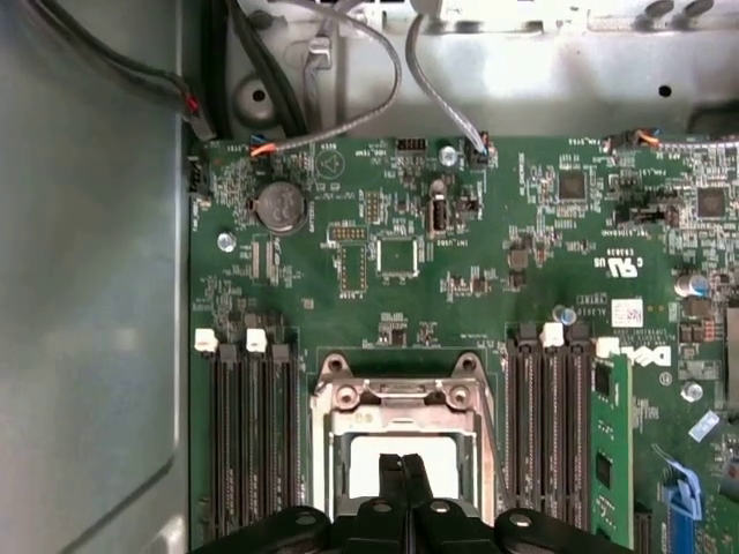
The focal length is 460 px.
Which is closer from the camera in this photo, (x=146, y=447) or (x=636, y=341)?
(x=146, y=447)

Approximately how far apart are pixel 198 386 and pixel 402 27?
0.604 ft

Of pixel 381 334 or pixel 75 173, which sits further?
pixel 381 334

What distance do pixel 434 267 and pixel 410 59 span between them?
0.08 m

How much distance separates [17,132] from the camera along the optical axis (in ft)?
0.35

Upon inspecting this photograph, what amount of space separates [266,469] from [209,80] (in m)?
0.17

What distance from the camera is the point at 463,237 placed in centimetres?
19.2

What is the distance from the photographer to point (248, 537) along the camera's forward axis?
9.5 centimetres

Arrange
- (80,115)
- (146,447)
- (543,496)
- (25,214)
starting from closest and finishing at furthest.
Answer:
1. (25,214)
2. (80,115)
3. (146,447)
4. (543,496)

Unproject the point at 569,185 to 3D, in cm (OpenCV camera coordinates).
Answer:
(8.4, -4.1, 19.1)

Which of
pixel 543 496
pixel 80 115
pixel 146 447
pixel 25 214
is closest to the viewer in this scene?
pixel 25 214

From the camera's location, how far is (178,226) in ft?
0.62

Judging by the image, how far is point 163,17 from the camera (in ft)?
0.57

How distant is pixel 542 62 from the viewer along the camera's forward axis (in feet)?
0.68

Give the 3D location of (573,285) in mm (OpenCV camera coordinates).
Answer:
(86, 1, 191)

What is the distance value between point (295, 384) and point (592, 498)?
0.424 ft

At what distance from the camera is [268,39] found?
8.41 inches

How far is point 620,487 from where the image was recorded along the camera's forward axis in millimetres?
162

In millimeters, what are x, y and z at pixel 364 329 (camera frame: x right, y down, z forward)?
(-2, 19, 193)

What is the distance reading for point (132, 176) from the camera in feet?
0.51

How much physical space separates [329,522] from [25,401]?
78mm

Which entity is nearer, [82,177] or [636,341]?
[82,177]

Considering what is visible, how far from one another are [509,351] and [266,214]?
115 millimetres
